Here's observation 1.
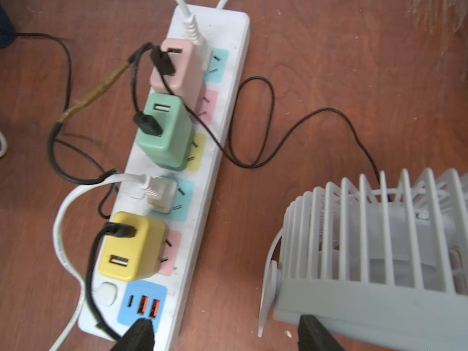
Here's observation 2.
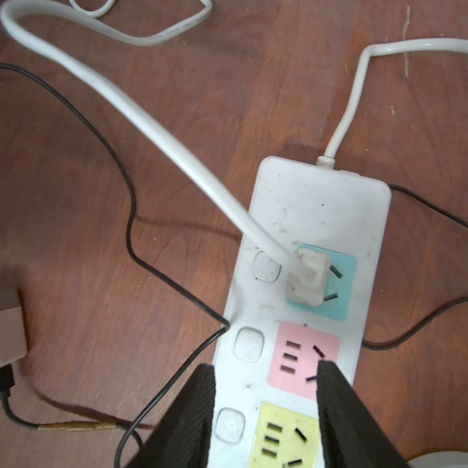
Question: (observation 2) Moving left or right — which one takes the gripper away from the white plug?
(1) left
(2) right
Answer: (1) left

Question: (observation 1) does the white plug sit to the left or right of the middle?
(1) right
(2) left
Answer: (2) left

